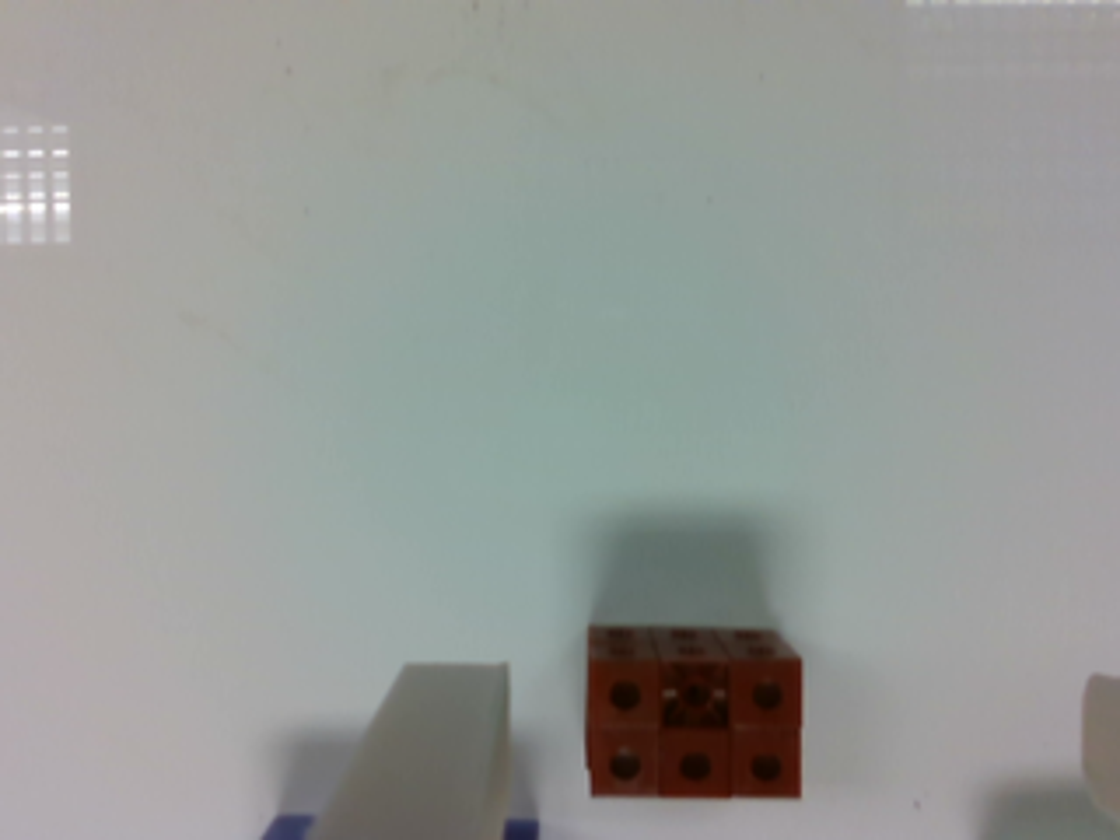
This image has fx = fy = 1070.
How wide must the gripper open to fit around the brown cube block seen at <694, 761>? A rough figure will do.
2 cm

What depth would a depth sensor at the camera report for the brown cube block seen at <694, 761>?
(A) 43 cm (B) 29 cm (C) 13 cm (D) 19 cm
B

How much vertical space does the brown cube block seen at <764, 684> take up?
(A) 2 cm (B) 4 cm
B

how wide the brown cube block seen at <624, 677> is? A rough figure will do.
2 cm

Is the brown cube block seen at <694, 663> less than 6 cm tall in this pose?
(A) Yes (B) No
A

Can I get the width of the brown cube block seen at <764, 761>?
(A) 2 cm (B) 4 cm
A

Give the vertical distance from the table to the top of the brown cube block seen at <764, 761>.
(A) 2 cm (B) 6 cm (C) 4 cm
C

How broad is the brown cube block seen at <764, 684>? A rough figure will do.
2 cm

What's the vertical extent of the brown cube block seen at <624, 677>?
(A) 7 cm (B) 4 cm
B

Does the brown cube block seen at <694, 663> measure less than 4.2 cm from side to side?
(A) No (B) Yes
B

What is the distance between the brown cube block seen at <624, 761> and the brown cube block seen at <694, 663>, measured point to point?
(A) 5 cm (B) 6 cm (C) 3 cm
C

